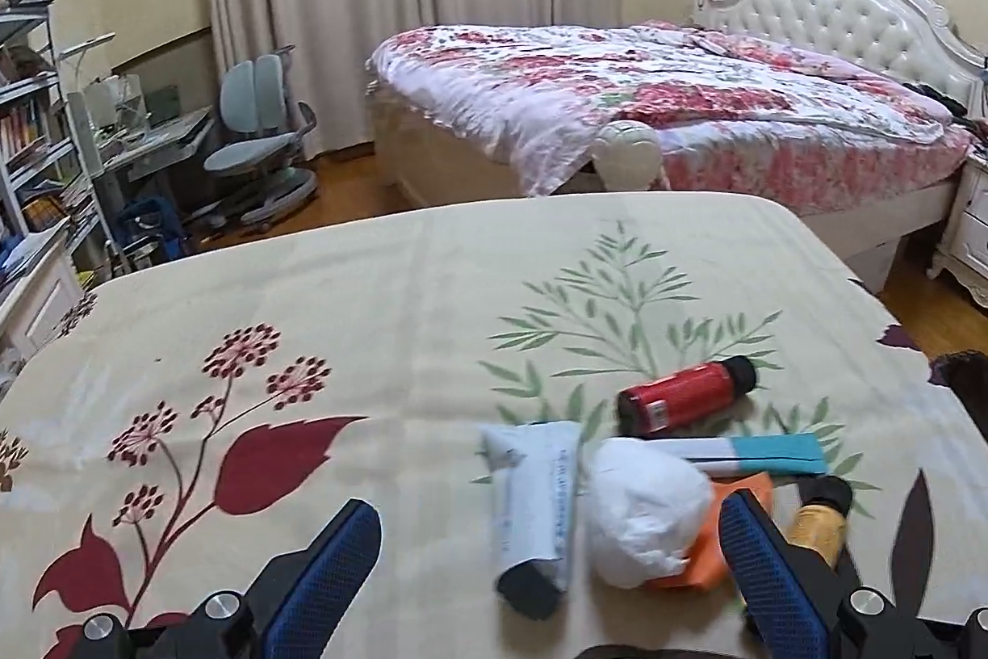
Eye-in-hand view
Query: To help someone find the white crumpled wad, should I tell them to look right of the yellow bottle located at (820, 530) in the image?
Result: No
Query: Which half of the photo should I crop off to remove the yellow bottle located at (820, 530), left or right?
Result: Right
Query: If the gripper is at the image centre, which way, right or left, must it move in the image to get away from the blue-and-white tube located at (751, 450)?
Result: Left
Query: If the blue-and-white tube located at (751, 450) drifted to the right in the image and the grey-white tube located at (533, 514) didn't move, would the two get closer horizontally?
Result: No
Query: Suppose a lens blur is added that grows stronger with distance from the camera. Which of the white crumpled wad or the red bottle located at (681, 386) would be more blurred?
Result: The red bottle
